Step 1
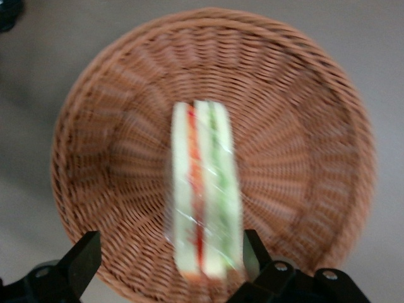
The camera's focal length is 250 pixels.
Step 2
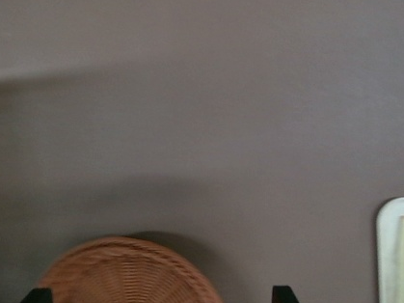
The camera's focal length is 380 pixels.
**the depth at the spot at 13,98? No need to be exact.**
Roughly 561 millimetres from the viewpoint.

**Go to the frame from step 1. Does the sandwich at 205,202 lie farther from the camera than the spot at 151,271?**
No

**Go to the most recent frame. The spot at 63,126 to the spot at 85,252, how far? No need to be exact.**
It comes to 184 millimetres.

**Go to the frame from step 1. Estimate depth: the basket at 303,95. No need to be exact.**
The basket at 303,95 sits about 231 millimetres away.

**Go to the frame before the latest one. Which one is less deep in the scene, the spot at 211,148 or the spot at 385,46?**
Looks like the spot at 211,148.

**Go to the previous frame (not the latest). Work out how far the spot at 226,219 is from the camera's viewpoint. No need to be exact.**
173 millimetres, roughly.

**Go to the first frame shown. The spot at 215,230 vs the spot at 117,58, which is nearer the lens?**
The spot at 215,230 is the nearer one.

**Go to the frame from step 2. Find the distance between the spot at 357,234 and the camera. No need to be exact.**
Depth: 490 millimetres.

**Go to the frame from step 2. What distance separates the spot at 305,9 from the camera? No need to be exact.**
It's 489 millimetres away.

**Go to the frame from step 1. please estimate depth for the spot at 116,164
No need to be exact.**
Looks like 261 millimetres.

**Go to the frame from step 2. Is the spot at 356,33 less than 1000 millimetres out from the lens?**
Yes

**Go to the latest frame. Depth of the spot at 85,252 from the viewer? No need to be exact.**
That's 496 millimetres.

